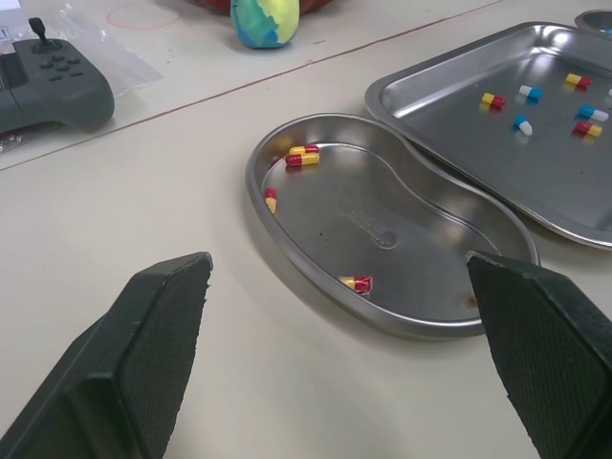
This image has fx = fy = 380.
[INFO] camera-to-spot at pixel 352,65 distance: 35.8 centimetres
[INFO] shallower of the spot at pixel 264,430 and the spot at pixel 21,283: the spot at pixel 264,430
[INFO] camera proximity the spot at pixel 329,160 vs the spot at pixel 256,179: the spot at pixel 256,179
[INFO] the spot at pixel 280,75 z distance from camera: 34.2 centimetres
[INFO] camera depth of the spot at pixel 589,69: 37.9 centimetres
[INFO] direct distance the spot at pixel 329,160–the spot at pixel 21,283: 19.0 centimetres
